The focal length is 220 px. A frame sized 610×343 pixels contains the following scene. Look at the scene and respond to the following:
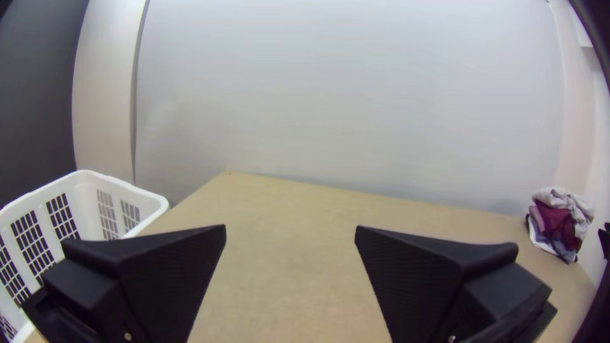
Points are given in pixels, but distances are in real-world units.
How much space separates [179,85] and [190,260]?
62.2cm

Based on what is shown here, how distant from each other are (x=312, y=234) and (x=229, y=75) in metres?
0.449

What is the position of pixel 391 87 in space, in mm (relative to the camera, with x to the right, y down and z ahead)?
(260, -226, 486)

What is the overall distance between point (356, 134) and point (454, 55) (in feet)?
1.303

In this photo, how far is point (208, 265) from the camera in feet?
0.280

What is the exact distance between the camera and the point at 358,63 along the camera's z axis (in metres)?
0.475

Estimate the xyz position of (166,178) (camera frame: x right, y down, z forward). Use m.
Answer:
(-0.410, 0.010, 0.652)

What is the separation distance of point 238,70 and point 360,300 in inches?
21.80

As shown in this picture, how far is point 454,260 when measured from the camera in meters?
0.043

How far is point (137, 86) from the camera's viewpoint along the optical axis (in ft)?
1.837

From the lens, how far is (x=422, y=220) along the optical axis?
14.49 inches

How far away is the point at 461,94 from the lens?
0.456 meters

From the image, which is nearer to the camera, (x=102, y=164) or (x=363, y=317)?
(x=363, y=317)

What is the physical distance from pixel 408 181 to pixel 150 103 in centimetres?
82.3

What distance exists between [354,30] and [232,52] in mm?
320

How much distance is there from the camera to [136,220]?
0.411m

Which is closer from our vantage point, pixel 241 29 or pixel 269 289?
pixel 269 289

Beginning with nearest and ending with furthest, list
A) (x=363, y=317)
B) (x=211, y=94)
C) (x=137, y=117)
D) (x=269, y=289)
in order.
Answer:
(x=363, y=317) < (x=269, y=289) < (x=211, y=94) < (x=137, y=117)

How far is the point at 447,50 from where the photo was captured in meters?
0.418

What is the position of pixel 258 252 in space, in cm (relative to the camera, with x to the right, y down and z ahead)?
(-3.8, 9.5, 25.7)

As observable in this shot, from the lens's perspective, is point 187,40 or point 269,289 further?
point 187,40

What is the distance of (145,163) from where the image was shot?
0.652m

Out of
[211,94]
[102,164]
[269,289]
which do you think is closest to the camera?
[269,289]
